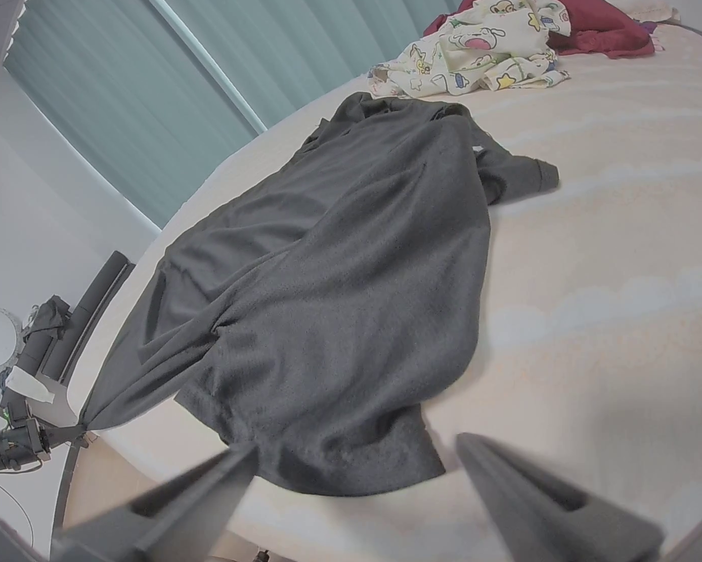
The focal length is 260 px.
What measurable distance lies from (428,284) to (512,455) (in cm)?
7.7

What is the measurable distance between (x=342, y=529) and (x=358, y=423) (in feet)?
0.14

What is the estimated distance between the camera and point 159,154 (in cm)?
170.6

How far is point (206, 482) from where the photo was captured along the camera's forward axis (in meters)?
0.06

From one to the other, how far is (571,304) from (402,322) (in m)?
0.07

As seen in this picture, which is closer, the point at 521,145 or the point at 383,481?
the point at 383,481

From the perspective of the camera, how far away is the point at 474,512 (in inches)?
2.36

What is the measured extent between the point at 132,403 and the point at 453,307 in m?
0.32

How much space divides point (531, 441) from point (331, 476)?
7.4cm

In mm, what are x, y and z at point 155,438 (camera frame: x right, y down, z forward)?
(-165, 126, 162)

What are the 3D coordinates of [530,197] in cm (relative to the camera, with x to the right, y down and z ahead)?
(10.0, -4.9, 12.8)

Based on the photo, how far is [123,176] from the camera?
71.00 inches

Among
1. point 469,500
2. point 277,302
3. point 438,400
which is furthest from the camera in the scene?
point 277,302

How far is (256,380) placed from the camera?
0.13 m

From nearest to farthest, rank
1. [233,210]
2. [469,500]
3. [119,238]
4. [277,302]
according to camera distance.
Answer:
[469,500]
[277,302]
[233,210]
[119,238]

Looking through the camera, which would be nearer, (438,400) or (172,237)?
(438,400)

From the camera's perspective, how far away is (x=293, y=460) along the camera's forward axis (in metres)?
0.10

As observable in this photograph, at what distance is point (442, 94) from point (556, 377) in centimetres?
36.7

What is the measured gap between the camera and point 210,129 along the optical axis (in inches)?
62.02

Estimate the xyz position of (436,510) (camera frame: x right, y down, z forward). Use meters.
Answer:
(0.029, 0.075, 0.065)

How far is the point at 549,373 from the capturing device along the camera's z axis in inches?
2.93

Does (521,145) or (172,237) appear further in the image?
(172,237)

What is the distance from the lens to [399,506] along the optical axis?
0.07 metres
